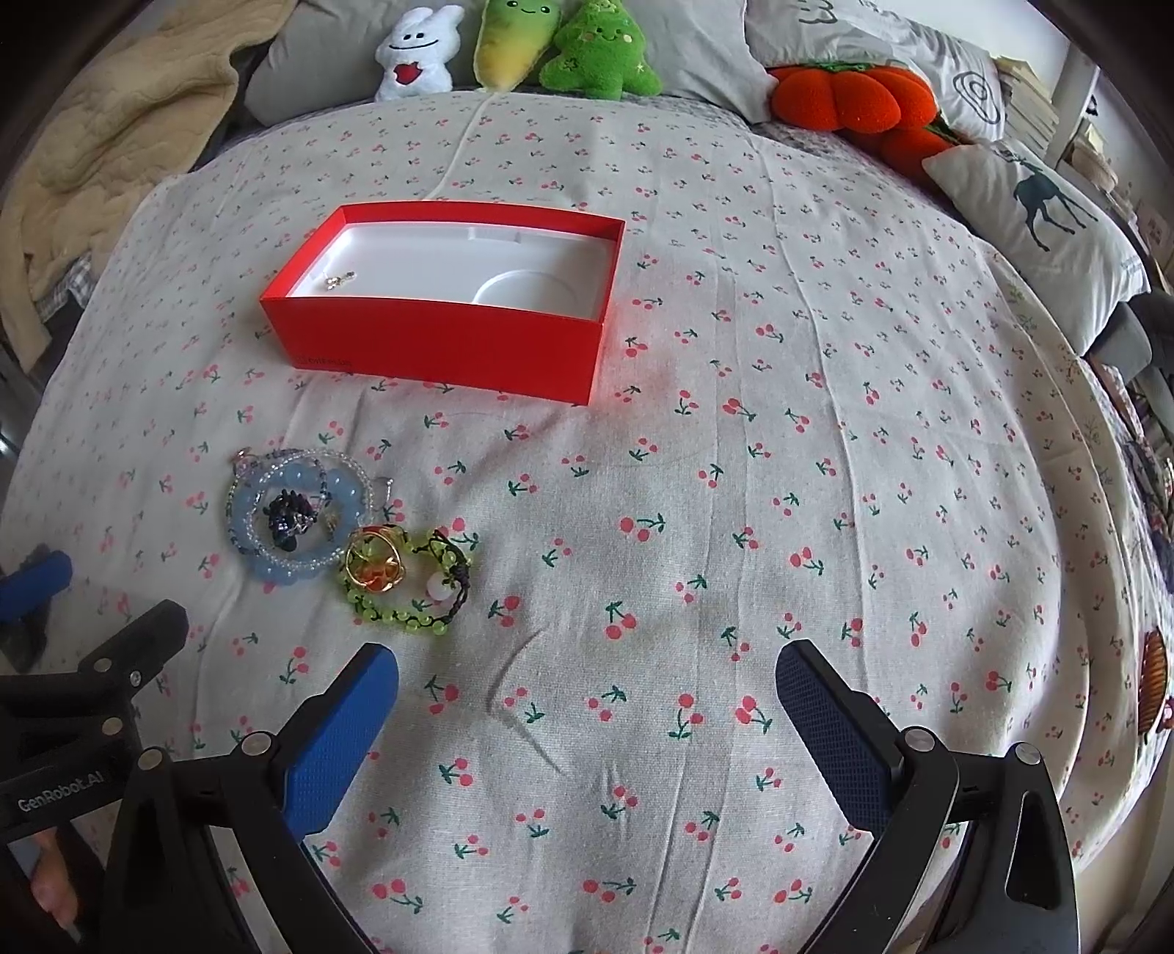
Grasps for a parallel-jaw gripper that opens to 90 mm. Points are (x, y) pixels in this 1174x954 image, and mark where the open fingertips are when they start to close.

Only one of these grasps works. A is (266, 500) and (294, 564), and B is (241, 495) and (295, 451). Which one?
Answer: A

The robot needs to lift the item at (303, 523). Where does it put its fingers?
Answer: [[263, 564], [322, 482]]

